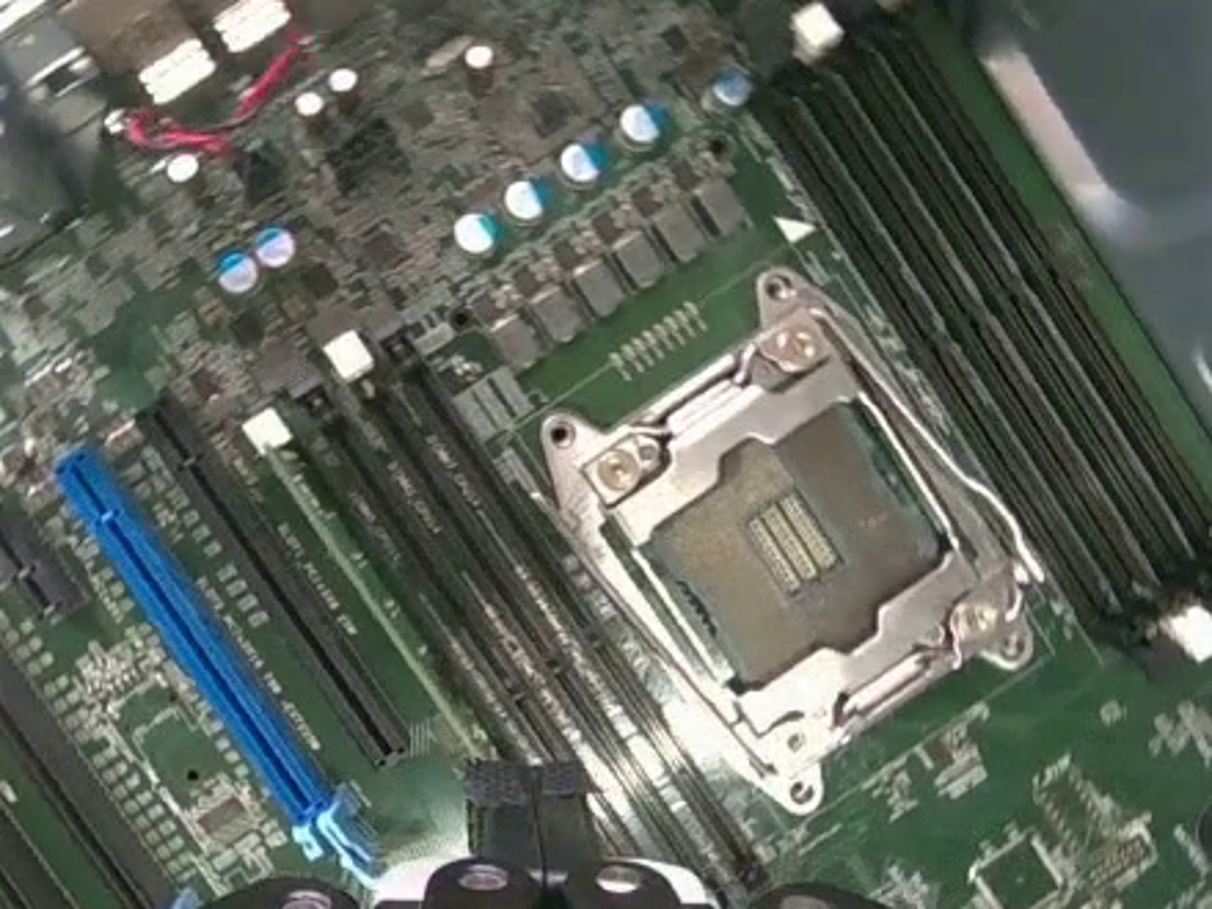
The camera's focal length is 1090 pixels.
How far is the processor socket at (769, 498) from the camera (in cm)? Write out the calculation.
Actual size ≈ 8.3 cm
Edges: (683, 384), (914, 692)
Size in pixels = √((914 − 683)² + (692 − 384)²) = 385 px
Distance = focal length × actual size / size in pixels = 1090 × 8.3 / 385 = 23.5 cm
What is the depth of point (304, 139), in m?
0.229
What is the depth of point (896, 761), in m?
0.238
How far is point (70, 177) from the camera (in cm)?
22.4
